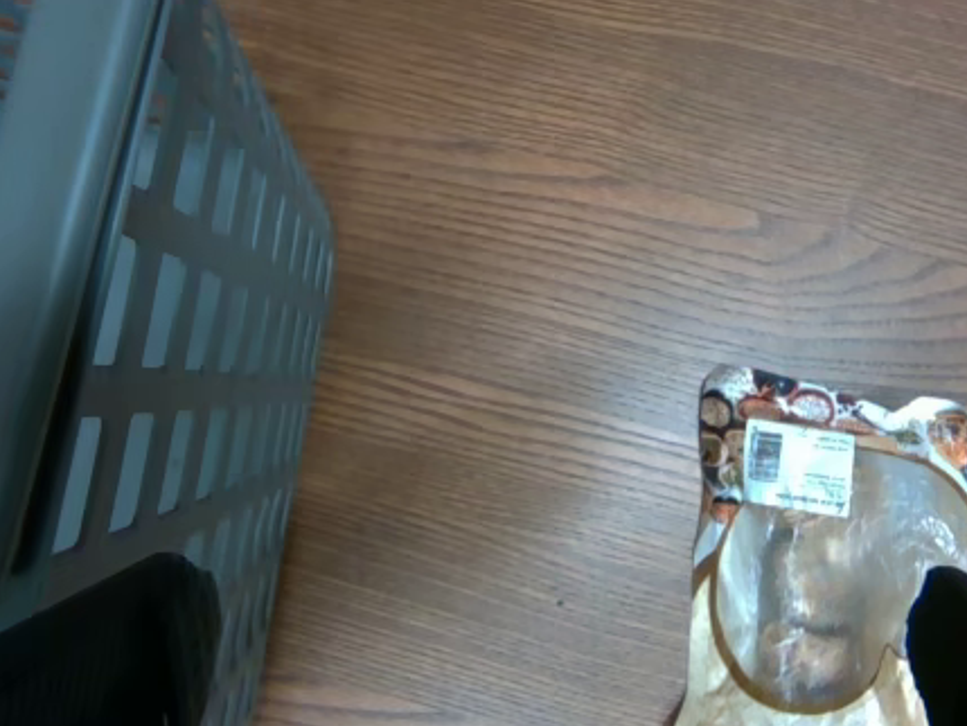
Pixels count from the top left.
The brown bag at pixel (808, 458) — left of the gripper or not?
no
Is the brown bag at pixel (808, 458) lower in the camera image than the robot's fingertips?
no
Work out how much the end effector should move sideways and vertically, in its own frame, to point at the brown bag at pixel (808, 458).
11.6 cm right, then 12.6 cm down
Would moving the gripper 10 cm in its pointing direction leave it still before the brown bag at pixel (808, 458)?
yes
